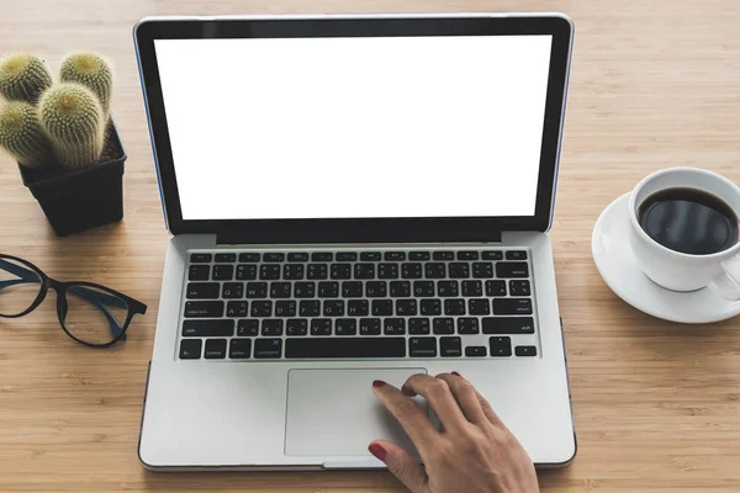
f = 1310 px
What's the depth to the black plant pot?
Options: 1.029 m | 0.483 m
1.029 m

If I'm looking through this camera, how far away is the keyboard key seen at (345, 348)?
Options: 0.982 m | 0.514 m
0.982 m

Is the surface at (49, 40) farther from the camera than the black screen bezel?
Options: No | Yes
Yes

